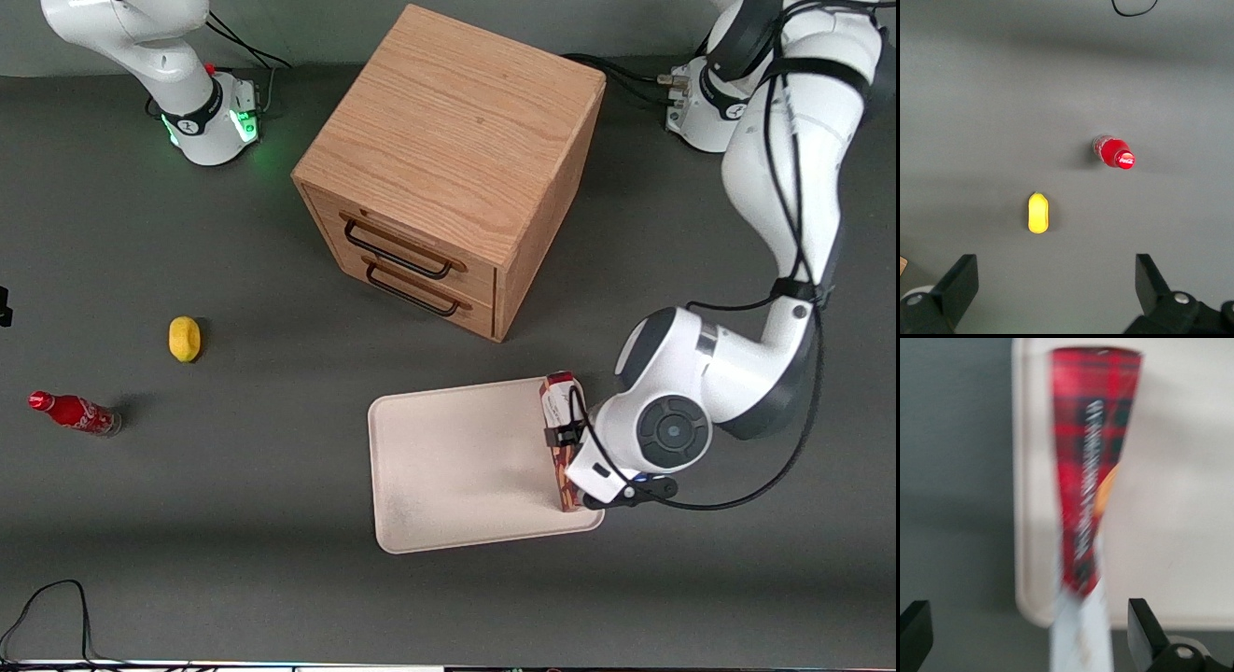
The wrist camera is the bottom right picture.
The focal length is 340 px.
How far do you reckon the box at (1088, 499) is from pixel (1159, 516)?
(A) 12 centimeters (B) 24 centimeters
A

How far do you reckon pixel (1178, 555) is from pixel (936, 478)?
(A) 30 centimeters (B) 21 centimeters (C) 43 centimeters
B

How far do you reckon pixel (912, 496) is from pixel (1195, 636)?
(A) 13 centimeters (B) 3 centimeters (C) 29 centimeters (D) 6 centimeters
C

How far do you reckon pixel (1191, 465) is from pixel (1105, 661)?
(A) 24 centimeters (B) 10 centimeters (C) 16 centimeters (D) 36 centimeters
C

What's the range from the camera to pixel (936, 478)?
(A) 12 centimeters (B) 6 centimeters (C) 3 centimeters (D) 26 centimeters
D

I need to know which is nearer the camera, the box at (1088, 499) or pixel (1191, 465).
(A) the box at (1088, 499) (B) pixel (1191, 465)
A

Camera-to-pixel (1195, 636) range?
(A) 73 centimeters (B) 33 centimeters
B

